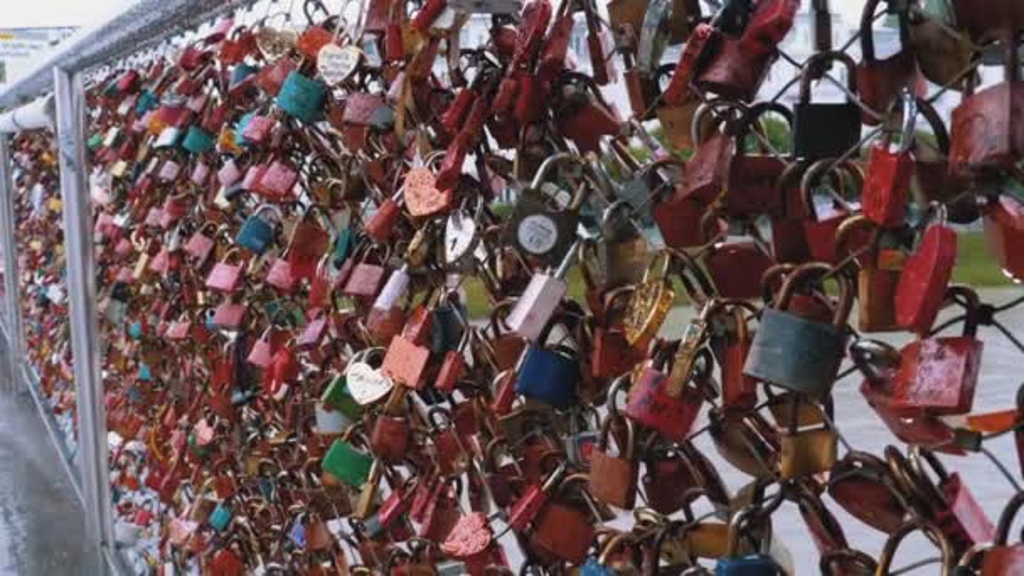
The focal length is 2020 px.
Which object has the greater depth, the large padlock @ x=891, y=172 or the blue padlock @ x=549, y=373?
A. the large padlock
B. the blue padlock
B.
How far would I have to move to get from the blue padlock @ x=549, y=373 to the large padlock @ x=891, y=172 in a straight line?
A. 0.39 metres
B. 0.65 metres
A.
Determine the physical width of the blue padlock @ x=549, y=373.
A. 0.05 metres
B. 0.02 metres
A.
